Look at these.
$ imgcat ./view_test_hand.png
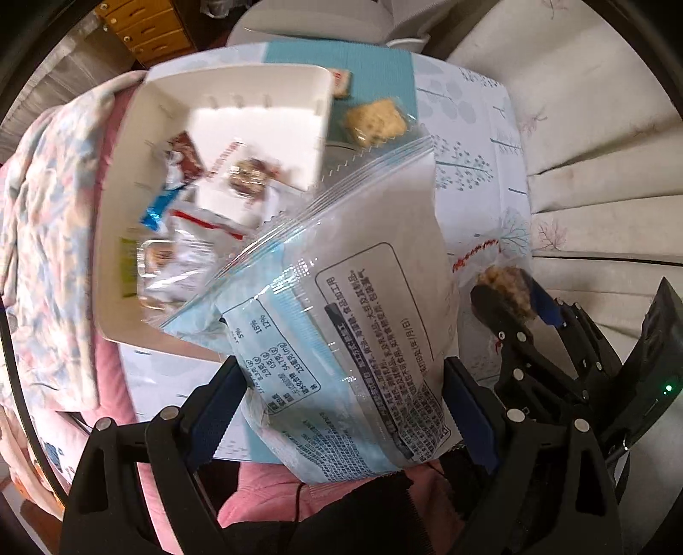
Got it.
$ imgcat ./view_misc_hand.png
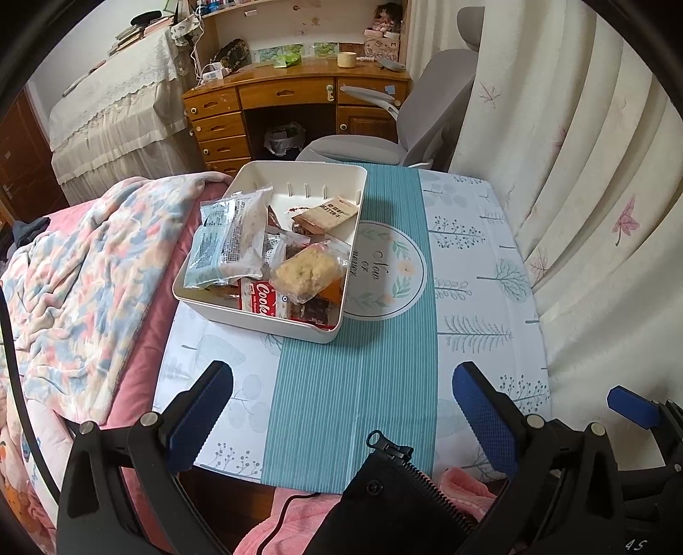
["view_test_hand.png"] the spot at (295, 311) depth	7.5 cm
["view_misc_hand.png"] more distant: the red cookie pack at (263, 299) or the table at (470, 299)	The table
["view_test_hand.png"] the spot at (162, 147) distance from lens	25.4 cm
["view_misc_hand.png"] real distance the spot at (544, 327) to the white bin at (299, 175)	54.9 cm
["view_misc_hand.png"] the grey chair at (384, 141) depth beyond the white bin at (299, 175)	51.0 cm
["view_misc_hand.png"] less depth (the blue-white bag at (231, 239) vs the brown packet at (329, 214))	The blue-white bag
